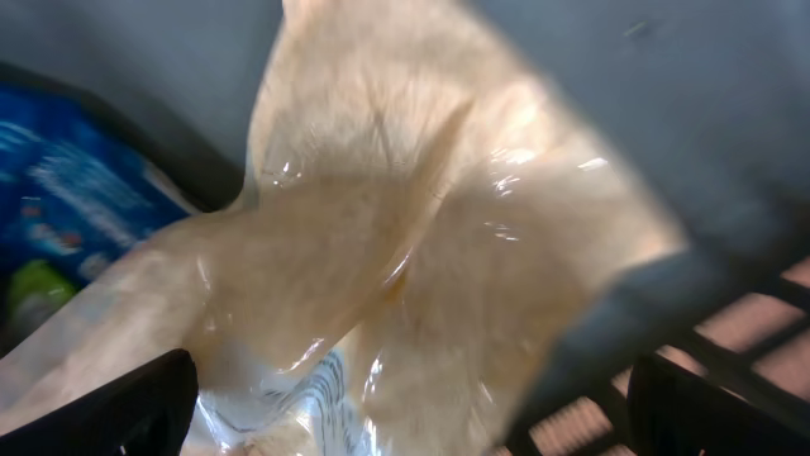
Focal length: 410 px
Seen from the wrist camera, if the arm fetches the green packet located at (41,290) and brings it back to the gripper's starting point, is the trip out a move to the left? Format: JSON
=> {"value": "yes"}
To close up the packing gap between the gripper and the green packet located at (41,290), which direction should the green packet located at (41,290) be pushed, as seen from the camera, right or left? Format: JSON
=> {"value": "right"}
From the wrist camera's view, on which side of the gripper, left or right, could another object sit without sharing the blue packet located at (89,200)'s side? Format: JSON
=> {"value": "right"}
